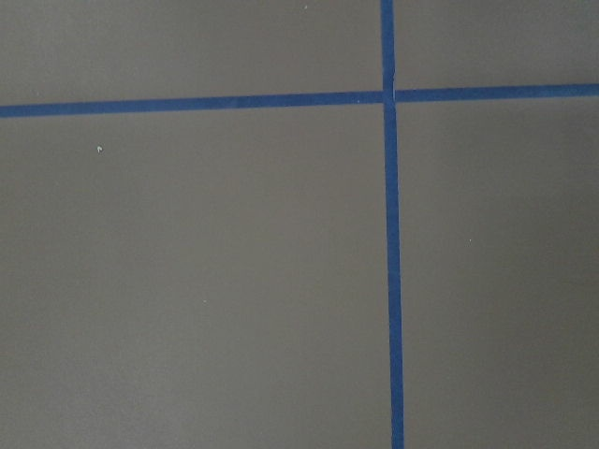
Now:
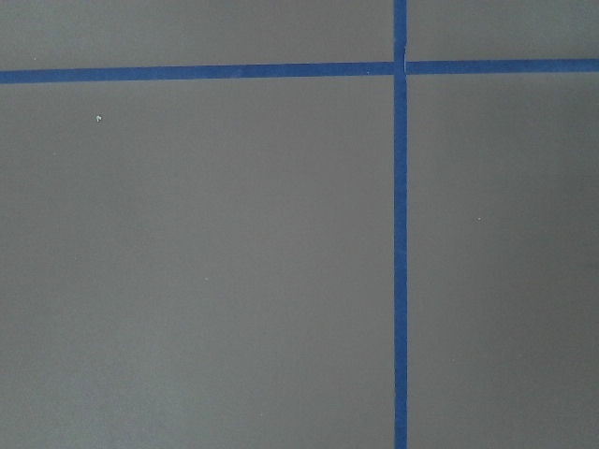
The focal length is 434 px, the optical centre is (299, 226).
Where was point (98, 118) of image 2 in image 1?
[98, 148]
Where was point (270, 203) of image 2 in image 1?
[266, 229]
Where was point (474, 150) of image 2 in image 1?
[463, 174]
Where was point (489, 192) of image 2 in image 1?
[479, 214]
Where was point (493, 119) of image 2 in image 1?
[481, 144]
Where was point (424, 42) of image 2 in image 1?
[412, 71]
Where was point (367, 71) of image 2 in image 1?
[357, 100]
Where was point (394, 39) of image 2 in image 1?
[383, 69]
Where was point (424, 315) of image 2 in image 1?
[418, 336]
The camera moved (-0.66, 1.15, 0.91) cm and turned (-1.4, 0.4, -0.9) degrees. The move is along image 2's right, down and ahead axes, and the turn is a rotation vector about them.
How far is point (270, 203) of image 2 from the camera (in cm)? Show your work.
Same point in image 1: (266, 229)
Lens distortion: small
Without the rotation = (266, 229) rotated by (1.4, -0.4, 0.9) degrees = (263, 218)
Parallax in y = 218 - 203 = 15 px
Pixels from centre = 218 - 226 = -8 px
Depth = (focal length * move down - pixels from centre * move ahead) / parallax = (434 * 1.15 - (-8) * 0.91) / 15 = (499.1 - (-7.28)) / 15 = 506.38 / 15 = 33.8 cm
